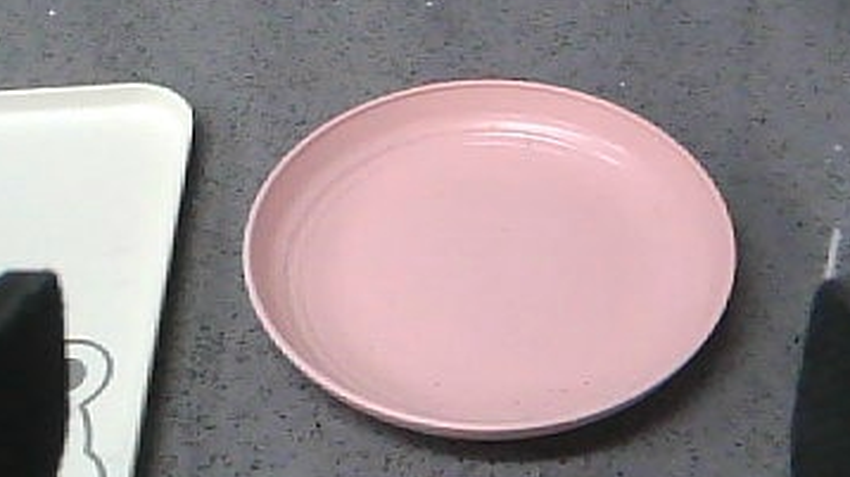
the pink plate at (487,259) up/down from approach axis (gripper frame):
Down 7.3 inches.
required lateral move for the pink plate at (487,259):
Right.
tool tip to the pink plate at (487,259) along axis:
13.1 inches.
